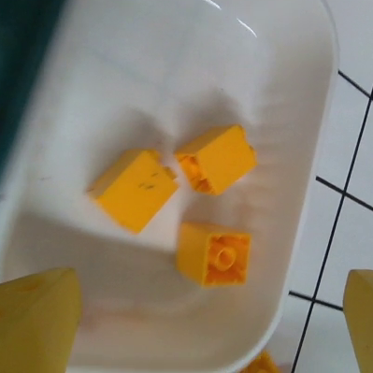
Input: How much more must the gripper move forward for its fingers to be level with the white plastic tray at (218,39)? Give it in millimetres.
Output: Something like 208 millimetres.
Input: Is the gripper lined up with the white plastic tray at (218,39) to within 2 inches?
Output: yep
